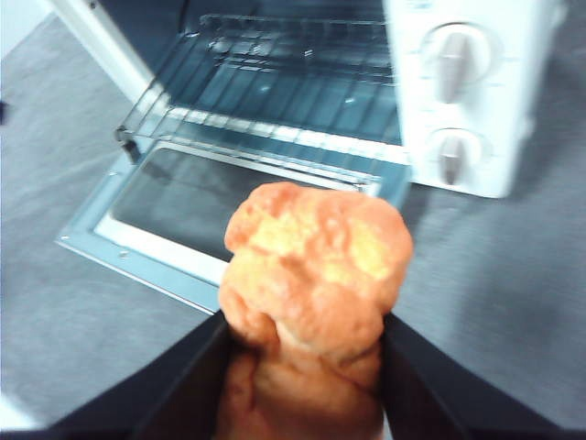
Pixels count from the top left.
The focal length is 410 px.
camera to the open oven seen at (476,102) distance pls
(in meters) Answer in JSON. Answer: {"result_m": 0.235}
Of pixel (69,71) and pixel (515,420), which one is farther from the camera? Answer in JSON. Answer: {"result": "pixel (69,71)"}
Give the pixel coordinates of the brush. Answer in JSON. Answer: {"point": null}
